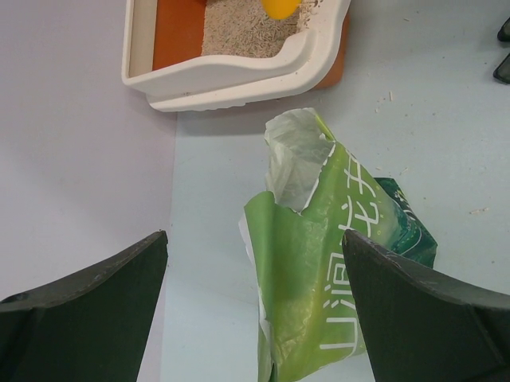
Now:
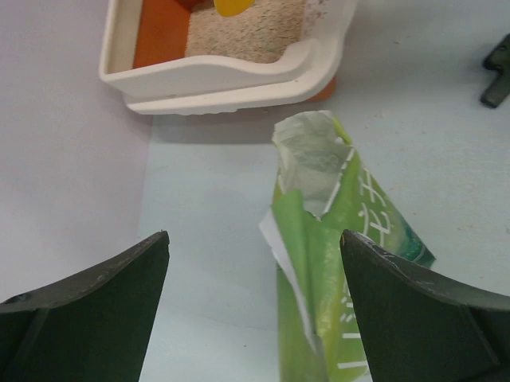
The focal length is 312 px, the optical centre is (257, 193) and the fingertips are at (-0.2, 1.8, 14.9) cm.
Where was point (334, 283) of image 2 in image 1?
[316, 273]
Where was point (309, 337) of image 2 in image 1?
[261, 324]
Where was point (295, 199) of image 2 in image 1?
[264, 201]
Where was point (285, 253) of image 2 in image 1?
[252, 251]
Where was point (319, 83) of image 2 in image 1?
[320, 73]
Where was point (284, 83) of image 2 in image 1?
[286, 75]
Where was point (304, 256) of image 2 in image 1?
[267, 255]
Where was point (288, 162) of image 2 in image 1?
[282, 157]
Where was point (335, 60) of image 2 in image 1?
[333, 49]
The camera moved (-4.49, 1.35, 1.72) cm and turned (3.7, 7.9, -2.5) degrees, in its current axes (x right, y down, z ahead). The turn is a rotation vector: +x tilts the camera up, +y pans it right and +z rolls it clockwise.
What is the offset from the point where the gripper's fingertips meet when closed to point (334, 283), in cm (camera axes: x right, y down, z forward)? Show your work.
Match in image 1: (316, 273)
Lens distortion: small
With the camera's turn undone = (316, 273) rotated by (-3.7, -7.9, 2.5) degrees = (269, 295)
Parallax in x = 269 - 334 = -65 px
Pixels from centre = 269 - 257 = 12 px
Depth = (focal length * move right - pixels from centre * move ahead) / parallax = (312 * (-4.49) - 12 * 1.72) / (-65) = (-1400.88 - 20.64) / (-65) = -1421.52 / (-65) = 21.9 cm
Right of the camera = (x - centre x) * depth / focal length = (334 - 257) * 21.9 / 312 = 5.4 cm
Down from the camera = (y - centre y) * depth / focal length = (283 - 193) * 21.9 / 312 = 6.3 cm
Offset = (right, down, depth) - fingertips = (5.4, 6.3, 21.9) - (-0.2, 1.8, 14.9) = (5.6, 4.5, 7.0) cm
Is that point where the fingertips would close? no
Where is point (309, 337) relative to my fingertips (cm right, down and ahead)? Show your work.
Match in image 1: (261, 324)
Lens distortion: small
With the camera's turn undone = (261, 324) rotated by (-3.7, -7.9, 2.5) degrees = (211, 349)
Parallax in x = 211 - 309 = -98 px
Pixels from centre = 211 - 257 = -46 px
Depth = (focal length * move right - pixels from centre * move ahead) / parallax = (312 * (-4.49) - (-46) * 1.72) / (-98) = (-1400.88 - (-79.12)) / (-98) = -1321.76 / (-98) = 13.5 cm
Right of the camera = (x - centre x) * depth / focal length = (309 - 257) * 13.5 / 312 = 2.2 cm
Down from the camera = (y - centre y) * depth / focal length = (337 - 193) * 13.5 / 312 = 6.2 cm
Offset = (right, down, depth) - fingertips = (2.2, 6.2, 13.5) - (-0.2, 1.8, 14.9) = (2.4, 4.4, -1.4) cm
Is that point where the fingertips would close? maybe
